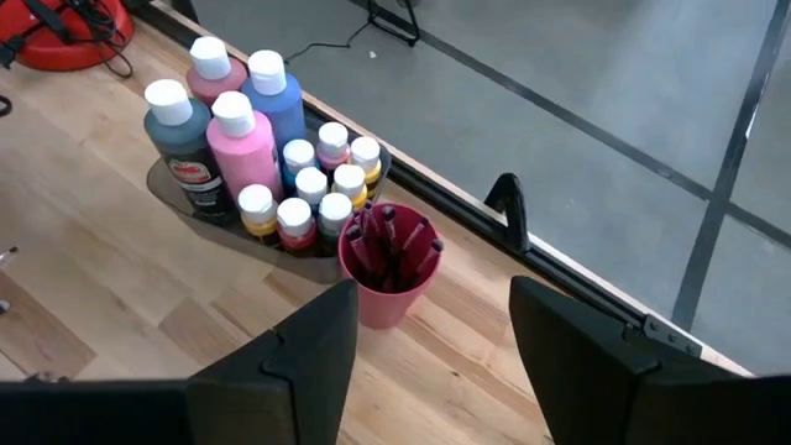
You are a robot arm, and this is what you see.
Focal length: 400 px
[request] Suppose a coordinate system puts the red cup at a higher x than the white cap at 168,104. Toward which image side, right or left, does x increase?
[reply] Right.
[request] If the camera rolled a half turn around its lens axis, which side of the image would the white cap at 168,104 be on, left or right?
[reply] Right.
